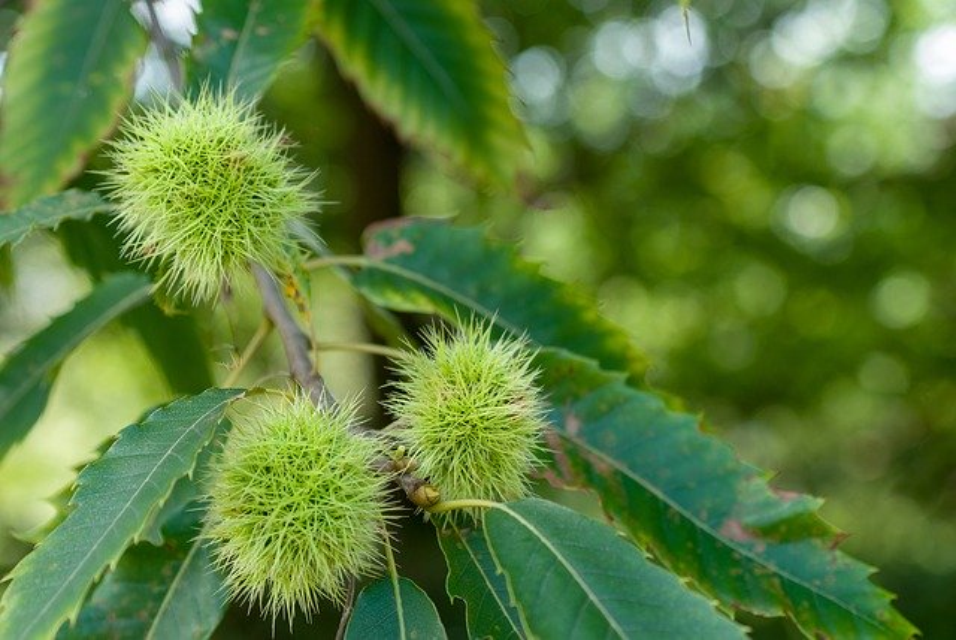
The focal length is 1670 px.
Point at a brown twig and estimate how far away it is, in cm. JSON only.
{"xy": [318, 385], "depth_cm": 47.6}
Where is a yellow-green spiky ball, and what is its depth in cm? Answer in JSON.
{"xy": [296, 507], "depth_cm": 43.8}
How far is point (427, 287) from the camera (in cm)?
58.5
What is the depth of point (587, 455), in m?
0.53
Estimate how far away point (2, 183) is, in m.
0.59
